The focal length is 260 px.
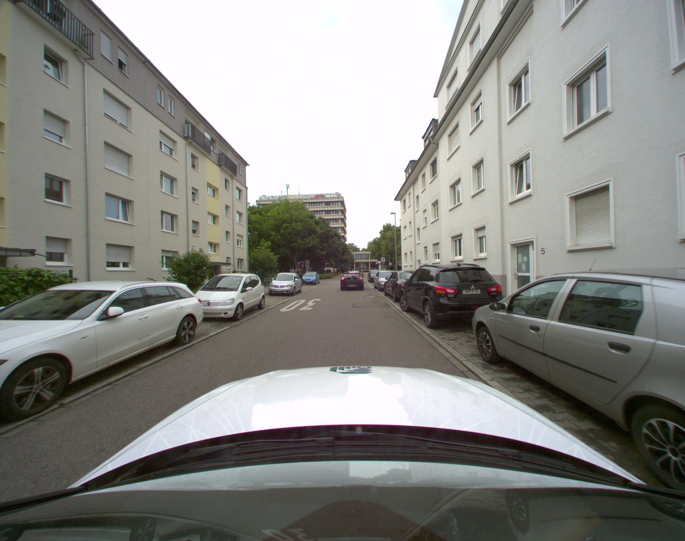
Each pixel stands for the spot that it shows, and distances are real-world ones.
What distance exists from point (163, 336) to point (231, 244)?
24.8m

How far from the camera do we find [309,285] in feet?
93.6

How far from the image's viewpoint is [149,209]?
1678 centimetres

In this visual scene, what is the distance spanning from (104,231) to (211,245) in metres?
11.7

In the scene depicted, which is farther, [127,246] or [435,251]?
[435,251]

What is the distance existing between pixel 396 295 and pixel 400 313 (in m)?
2.86

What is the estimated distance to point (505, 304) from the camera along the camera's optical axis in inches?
143

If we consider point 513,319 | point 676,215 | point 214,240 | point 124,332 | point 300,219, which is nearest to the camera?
point 513,319

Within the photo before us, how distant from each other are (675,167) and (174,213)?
23.9 metres

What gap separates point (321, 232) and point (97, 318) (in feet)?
145

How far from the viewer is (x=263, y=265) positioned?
2897 centimetres

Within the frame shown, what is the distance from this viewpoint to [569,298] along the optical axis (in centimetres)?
265

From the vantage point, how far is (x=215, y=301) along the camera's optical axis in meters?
8.29

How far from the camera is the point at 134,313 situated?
451cm

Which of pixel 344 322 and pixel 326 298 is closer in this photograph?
pixel 344 322

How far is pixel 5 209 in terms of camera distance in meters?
9.76

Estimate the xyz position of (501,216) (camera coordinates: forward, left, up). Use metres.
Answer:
(10.38, -6.27, 2.11)

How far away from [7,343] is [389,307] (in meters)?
9.21

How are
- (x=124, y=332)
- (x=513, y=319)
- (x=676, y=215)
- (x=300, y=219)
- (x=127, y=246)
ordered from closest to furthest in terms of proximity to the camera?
(x=513, y=319)
(x=124, y=332)
(x=676, y=215)
(x=127, y=246)
(x=300, y=219)

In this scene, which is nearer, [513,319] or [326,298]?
[513,319]

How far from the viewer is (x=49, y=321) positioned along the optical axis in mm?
3542

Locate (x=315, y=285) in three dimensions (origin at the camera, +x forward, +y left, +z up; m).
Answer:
(27.82, 3.46, -1.83)

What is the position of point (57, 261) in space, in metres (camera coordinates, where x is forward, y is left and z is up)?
(12.73, 14.41, 0.37)
